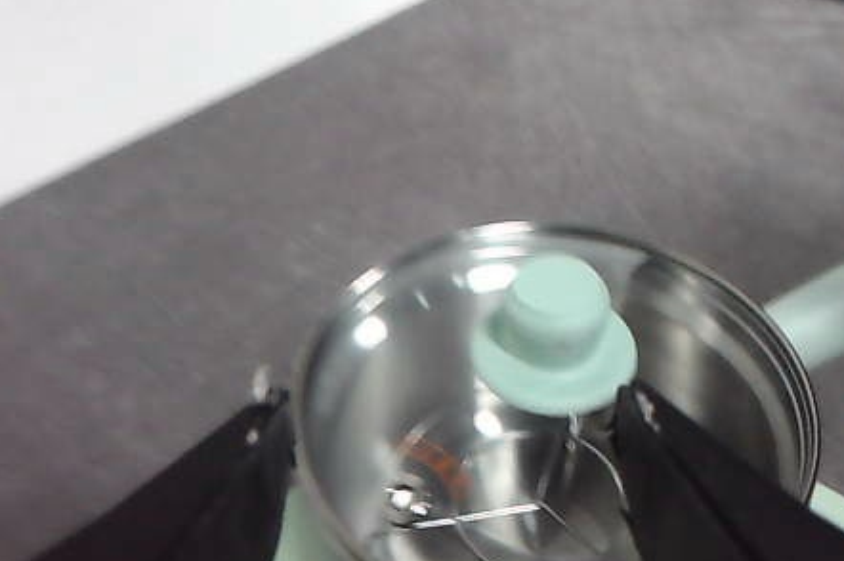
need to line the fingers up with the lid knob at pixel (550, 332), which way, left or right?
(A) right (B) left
(A)
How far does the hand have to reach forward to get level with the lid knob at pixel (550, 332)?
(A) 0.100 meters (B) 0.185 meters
(A)
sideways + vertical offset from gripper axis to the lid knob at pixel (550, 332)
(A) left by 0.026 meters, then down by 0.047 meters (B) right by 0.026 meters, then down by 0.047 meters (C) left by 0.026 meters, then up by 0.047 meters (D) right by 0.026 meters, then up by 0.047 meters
(B)
